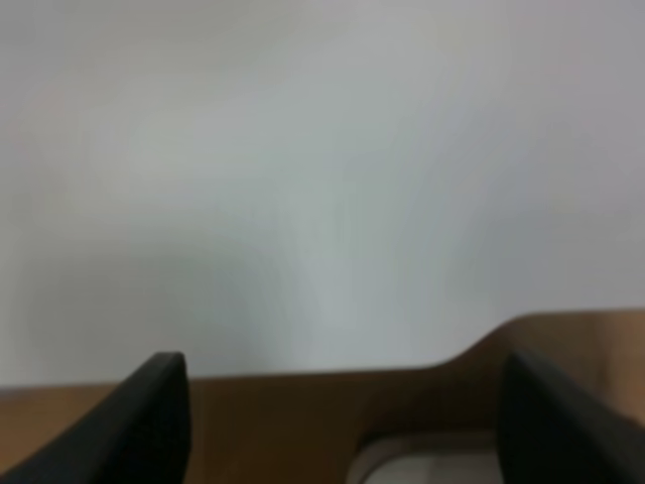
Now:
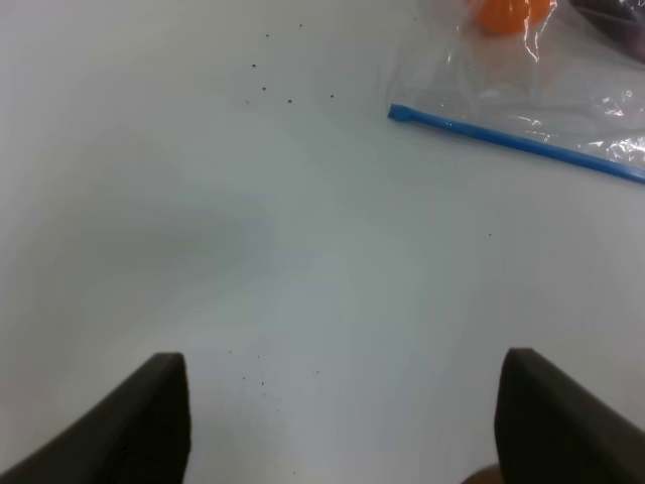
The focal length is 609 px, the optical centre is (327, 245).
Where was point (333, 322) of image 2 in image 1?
[357, 142]
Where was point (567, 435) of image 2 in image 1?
on the gripper
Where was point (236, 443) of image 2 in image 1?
[244, 281]
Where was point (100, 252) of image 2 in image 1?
[64, 40]
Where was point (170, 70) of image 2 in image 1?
out of view
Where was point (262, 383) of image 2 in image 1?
[272, 215]
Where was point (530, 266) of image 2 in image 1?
[609, 71]
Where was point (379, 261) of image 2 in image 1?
[418, 61]
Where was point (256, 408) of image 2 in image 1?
[266, 244]
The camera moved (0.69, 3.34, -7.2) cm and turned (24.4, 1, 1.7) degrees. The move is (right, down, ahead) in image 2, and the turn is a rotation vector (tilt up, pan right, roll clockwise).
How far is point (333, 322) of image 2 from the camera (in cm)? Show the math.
In image 1: (357, 142)
Lens distortion: small
Without the rotation = (357, 142) rotated by (-24.4, -1, -1.7) degrees = (348, 405)
Shift in y = 405 - 322 = 83 px
Pixels from centre = 405 - 245 = 160 px
Depth = (focal length * move down - pixels from centre * move ahead) / shift = (609 * 3.34 - 160 * (-7.2)) / 83 = (2034.06 - (-1152)) / 83 = 3186.06 / 83 = 38.4 cm
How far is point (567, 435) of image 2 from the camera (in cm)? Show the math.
In image 1: it moves with the camera, so can't triangulate
Estimated depth ≈ 9.4 cm
